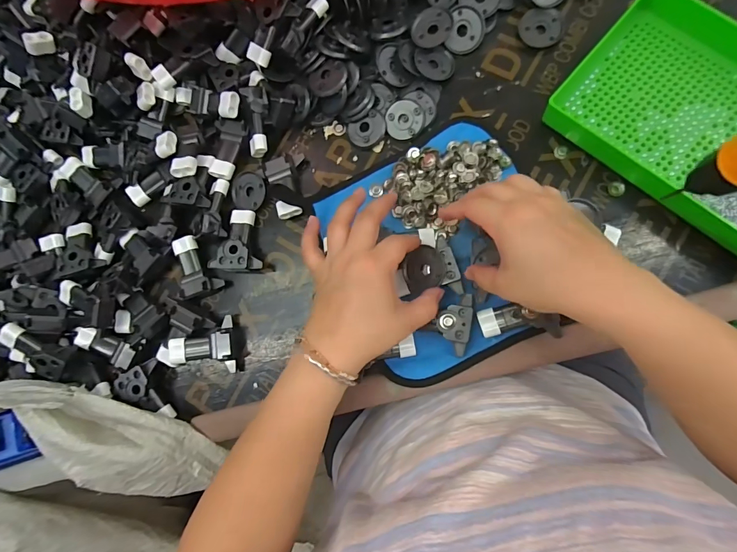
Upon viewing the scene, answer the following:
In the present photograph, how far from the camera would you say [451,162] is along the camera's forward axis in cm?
37.5

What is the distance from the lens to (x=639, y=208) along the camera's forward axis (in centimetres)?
35.5

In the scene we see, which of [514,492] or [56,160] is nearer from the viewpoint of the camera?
[514,492]

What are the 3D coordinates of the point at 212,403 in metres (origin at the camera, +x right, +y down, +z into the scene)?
(-0.164, 0.134, 0.400)

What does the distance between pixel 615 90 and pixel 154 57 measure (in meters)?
0.467

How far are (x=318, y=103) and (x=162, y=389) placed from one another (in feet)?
1.128

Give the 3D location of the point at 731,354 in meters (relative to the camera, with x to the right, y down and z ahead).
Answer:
(0.214, 0.046, 0.225)

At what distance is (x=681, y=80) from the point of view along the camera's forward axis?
352 millimetres

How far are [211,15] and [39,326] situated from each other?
0.365m

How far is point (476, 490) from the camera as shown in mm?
250

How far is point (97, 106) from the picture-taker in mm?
410

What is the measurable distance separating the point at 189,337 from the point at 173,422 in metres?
0.085

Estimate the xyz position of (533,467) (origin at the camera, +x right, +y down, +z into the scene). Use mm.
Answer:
(116, 135, 269)

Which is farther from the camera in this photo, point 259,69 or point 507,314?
point 259,69

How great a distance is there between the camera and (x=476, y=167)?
1.225 ft

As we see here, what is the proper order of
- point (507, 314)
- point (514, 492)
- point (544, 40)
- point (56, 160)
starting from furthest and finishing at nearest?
1. point (56, 160)
2. point (544, 40)
3. point (507, 314)
4. point (514, 492)

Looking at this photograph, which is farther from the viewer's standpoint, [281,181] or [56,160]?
[56,160]

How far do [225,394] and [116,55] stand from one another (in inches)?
14.66

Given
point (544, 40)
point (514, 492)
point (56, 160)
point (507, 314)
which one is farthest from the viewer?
point (56, 160)

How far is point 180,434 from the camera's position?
0.376m

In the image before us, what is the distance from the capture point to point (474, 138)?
37.6cm

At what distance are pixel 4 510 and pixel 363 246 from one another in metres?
0.504

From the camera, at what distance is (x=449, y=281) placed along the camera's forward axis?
352 mm
